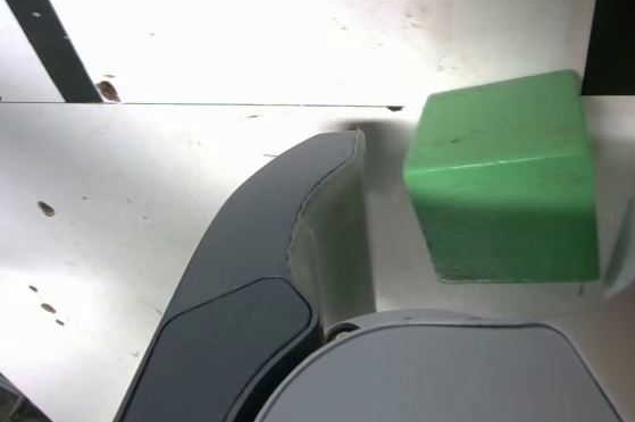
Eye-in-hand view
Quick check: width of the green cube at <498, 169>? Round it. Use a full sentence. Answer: To grasp the green cube at <498, 169>, the gripper must open about 4 centimetres.
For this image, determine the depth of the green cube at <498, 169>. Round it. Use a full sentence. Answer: The distance from the camera to the green cube at <498, 169> is 9 centimetres.
